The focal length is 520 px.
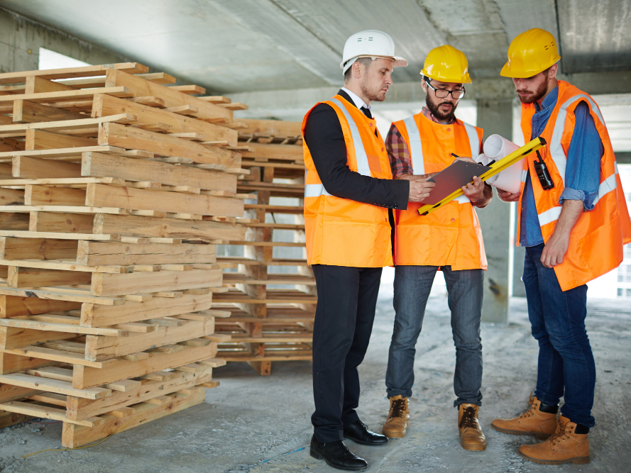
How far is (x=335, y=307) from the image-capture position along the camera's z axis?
9.40ft

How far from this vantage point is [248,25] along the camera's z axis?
7.24 metres

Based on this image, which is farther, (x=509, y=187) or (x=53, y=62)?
(x=53, y=62)

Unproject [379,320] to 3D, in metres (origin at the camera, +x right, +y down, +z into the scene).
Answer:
(1.06, 1.40, 8.66)

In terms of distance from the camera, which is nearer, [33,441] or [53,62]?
[33,441]

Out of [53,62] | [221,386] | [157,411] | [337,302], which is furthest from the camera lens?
[53,62]

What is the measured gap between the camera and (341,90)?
10.1ft

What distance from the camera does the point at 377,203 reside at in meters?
2.82

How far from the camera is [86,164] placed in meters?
3.03

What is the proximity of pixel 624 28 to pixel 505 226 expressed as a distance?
3.49 metres

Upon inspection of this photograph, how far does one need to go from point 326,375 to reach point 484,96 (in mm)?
7592

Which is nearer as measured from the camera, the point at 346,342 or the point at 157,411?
the point at 346,342

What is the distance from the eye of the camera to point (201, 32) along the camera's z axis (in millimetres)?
7811

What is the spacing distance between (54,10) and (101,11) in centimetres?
60

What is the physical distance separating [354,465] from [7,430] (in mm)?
2206

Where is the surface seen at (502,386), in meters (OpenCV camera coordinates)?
(1.68, 1.35, 4.70)

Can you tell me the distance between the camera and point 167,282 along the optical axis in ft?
11.6

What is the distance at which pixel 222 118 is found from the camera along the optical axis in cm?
390

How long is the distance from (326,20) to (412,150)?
4.34m

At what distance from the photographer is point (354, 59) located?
3046mm

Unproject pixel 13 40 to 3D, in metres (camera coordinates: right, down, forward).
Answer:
(-4.08, -2.64, 6.93)

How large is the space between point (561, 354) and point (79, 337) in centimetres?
316

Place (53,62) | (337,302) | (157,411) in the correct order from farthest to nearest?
(53,62), (157,411), (337,302)
